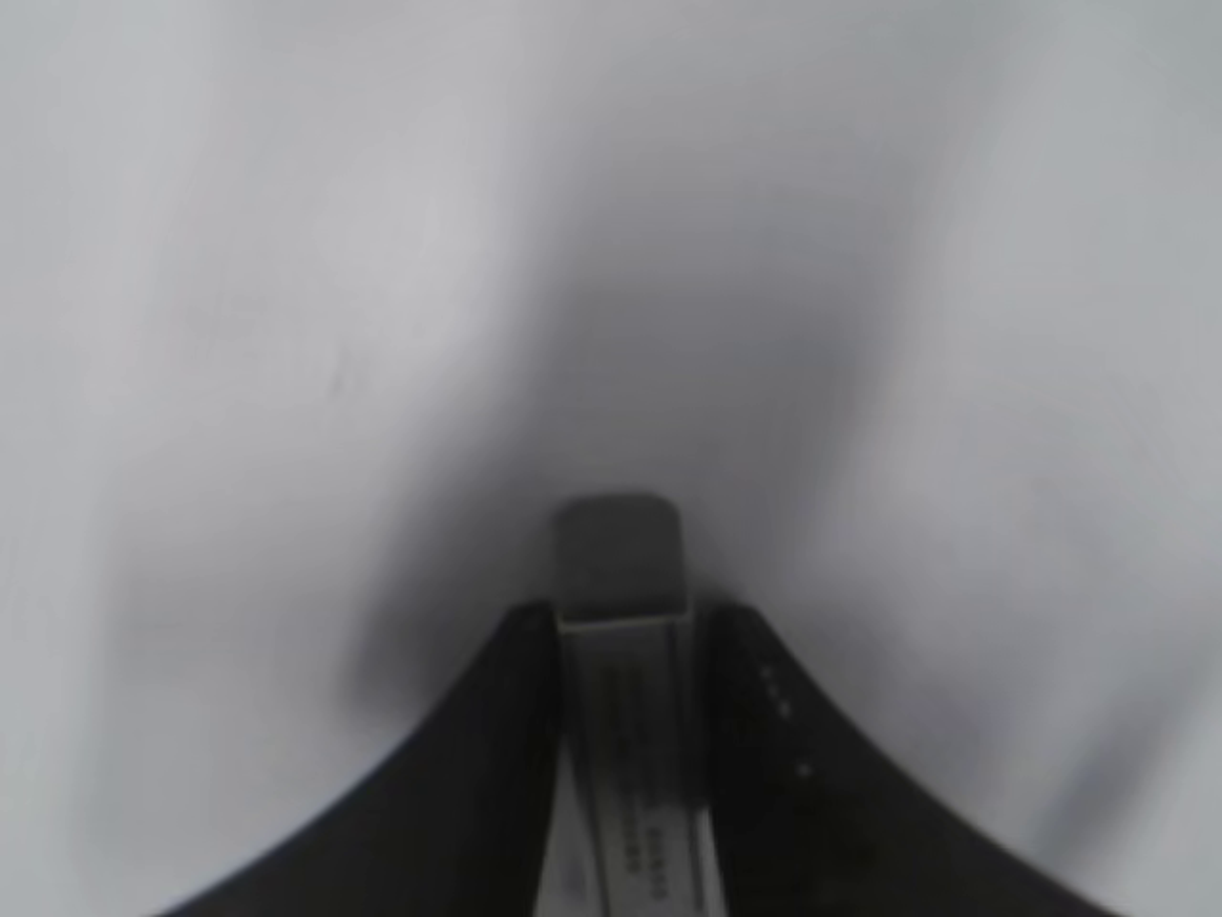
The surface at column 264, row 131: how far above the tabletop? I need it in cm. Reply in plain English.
It's 0.0 cm up.
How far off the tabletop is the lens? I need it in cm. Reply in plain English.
The camera is at 10.0 cm.
